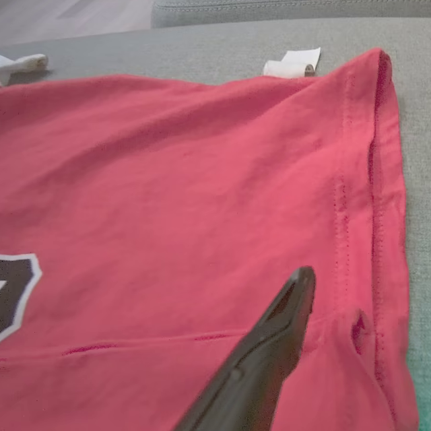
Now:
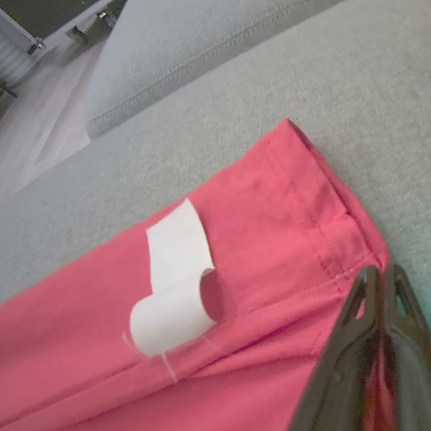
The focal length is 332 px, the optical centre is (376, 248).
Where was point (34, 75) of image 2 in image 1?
out of view
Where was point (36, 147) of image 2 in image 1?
[65, 4]
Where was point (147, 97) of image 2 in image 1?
[227, 11]
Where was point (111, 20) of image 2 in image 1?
out of view
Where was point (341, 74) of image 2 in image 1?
out of view
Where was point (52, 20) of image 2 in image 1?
out of view
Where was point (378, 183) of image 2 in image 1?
out of view
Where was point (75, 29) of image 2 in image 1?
out of view
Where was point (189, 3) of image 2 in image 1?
out of view
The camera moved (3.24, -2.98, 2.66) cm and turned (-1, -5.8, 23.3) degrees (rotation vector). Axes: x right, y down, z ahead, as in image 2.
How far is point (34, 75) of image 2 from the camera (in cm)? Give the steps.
Same point in image 1: out of view, so can't triangulate
Depth by eye ≈ 219.7 cm
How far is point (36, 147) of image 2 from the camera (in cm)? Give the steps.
Same point in image 1: (65, 4)
Lens distortion: too large to triangulate
Depth by eye ≈ 145.0 cm
